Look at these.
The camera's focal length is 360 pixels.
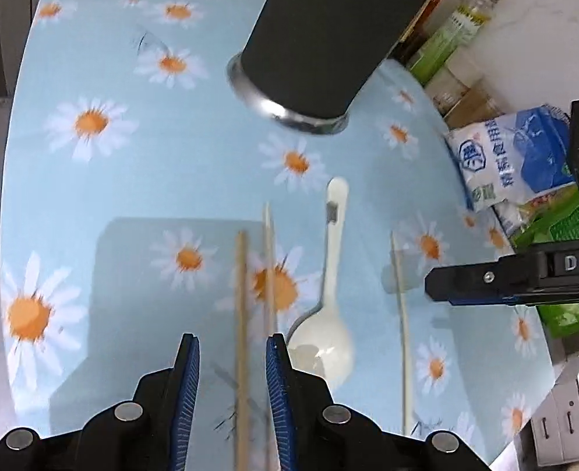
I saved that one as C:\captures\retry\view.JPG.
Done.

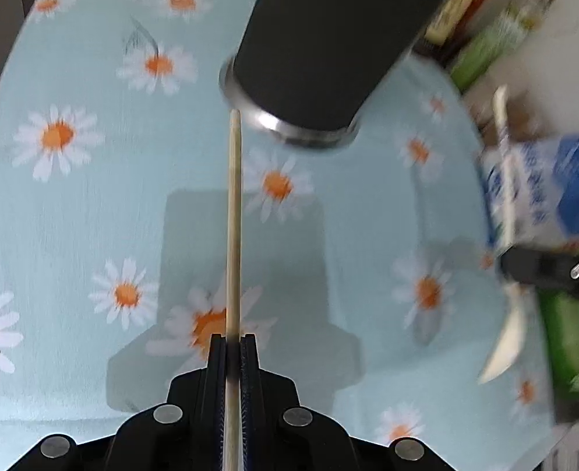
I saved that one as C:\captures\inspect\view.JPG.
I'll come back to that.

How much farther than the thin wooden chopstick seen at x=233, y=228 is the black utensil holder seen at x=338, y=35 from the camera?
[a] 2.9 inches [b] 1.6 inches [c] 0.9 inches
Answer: [b] 1.6 inches
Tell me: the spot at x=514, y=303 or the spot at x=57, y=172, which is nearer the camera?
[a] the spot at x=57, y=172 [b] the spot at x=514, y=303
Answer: [b] the spot at x=514, y=303
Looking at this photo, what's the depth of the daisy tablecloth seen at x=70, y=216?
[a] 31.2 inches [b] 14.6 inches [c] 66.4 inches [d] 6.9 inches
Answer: [d] 6.9 inches
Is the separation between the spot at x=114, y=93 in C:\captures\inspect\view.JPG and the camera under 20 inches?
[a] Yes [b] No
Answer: [a] Yes
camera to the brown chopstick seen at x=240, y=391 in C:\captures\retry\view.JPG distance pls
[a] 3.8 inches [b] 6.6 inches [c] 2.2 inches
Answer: [b] 6.6 inches
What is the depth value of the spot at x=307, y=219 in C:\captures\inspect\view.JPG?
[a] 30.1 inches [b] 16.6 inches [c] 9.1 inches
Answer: [c] 9.1 inches
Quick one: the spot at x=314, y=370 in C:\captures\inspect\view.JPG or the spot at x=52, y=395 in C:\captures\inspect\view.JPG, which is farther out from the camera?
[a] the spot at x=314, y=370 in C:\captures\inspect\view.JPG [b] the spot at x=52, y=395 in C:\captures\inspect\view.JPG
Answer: [a] the spot at x=314, y=370 in C:\captures\inspect\view.JPG
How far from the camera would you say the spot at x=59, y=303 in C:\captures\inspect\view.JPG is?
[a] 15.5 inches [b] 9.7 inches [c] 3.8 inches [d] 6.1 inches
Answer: [d] 6.1 inches
